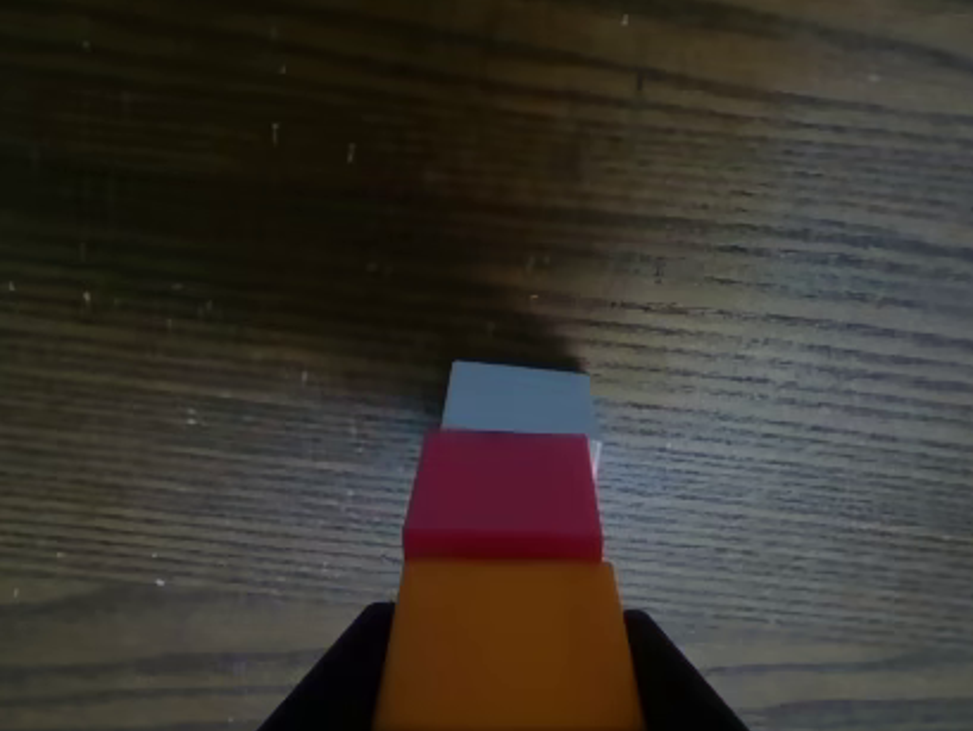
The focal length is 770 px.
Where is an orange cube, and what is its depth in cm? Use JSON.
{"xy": [505, 701], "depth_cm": 7.3}
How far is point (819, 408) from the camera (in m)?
0.149
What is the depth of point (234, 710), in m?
0.180
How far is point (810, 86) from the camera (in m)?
0.126
